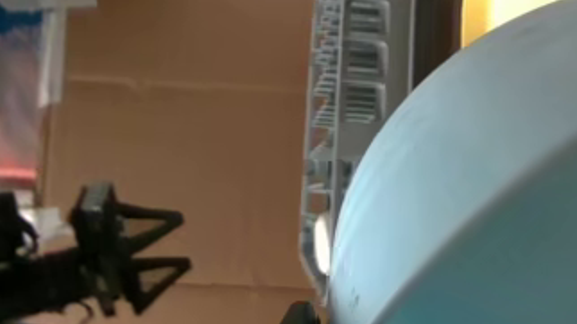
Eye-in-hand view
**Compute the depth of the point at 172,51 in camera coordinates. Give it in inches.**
44.2

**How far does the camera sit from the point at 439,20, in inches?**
19.6

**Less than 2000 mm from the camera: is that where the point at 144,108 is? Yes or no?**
Yes

